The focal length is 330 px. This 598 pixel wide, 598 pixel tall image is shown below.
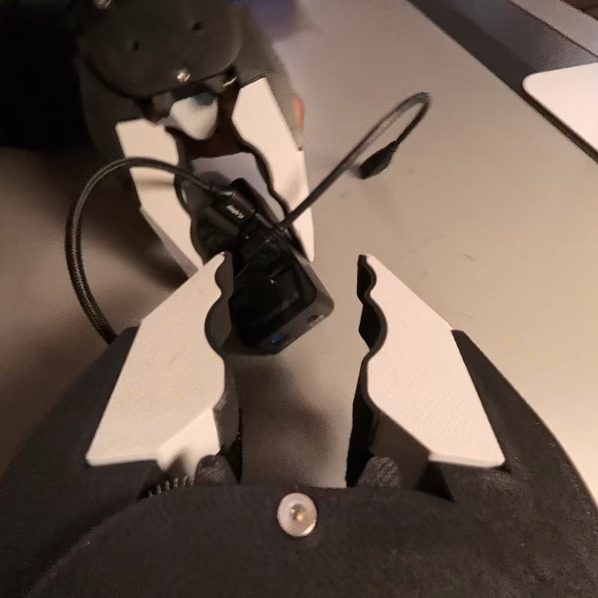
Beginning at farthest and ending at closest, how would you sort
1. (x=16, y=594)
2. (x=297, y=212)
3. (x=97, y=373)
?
1. (x=297, y=212)
2. (x=97, y=373)
3. (x=16, y=594)

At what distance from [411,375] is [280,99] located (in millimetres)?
159

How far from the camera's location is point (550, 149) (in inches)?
11.22

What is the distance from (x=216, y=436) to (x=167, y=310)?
4.4cm

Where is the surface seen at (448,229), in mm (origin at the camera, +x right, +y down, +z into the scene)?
(111, -52, 243)

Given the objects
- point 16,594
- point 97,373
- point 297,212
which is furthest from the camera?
point 297,212

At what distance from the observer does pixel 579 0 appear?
2440 millimetres

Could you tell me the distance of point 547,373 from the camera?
190 millimetres

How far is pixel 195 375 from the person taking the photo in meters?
0.079

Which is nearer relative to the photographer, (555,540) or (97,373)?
(555,540)

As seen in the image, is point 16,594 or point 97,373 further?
point 97,373

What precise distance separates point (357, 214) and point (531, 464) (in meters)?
0.211

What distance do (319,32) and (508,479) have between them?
49.9 cm

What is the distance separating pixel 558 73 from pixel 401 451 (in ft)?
1.492

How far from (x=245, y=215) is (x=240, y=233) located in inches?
0.42

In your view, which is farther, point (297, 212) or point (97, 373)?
point (297, 212)

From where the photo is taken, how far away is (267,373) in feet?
0.629

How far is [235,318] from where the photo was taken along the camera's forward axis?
0.183 metres

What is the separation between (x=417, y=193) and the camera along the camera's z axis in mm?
261

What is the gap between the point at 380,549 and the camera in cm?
4.9

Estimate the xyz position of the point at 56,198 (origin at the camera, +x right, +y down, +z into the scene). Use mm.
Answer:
(-197, -82, 264)

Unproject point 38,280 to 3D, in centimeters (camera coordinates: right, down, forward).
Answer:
(-17.8, -1.3, 22.5)

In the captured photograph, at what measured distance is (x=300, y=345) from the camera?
0.200 m
